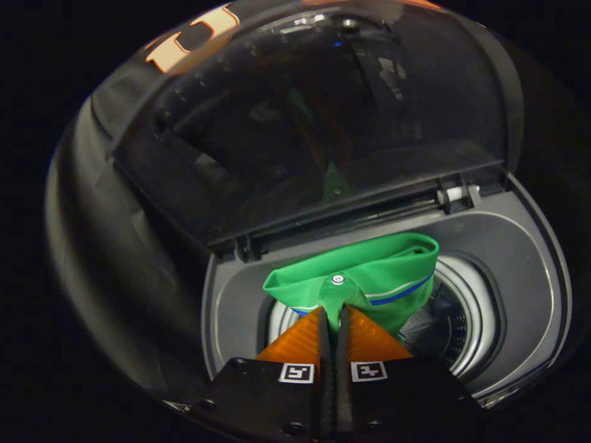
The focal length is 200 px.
Query: Can you tell me which is farther away, the spot at 315,325 or the spot at 326,295?
A. the spot at 326,295 B. the spot at 315,325
Result: A
Query: What distance is the spot at 317,302 from the camera at?
A. 78mm B. 135mm C. 45mm D. 233mm
Result: B
Query: Estimate the camera's range to the spot at 385,296.
A. 126mm B. 64mm C. 33mm
Result: A
Query: Identify the one closer to the camera: the spot at 314,267 or the spot at 268,353.
A. the spot at 268,353 B. the spot at 314,267
Result: A
Query: What's the camera depth reading for the spot at 314,336?
A. 159mm B. 94mm
Result: B
Query: Please determine how far apart the spot at 326,295 and the spot at 268,353 are.
A. 216mm B. 385mm C. 68mm D. 121mm
Result: C
